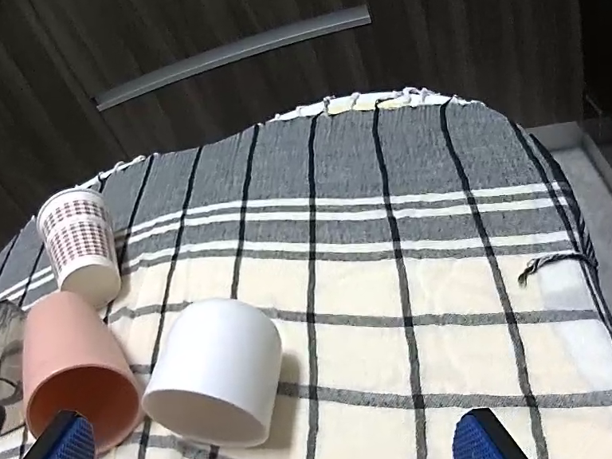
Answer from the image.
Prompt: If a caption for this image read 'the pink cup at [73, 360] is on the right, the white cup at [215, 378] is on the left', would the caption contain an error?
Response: yes

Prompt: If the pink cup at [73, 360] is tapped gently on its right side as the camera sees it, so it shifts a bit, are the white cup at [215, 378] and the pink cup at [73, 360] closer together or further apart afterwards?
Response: further apart

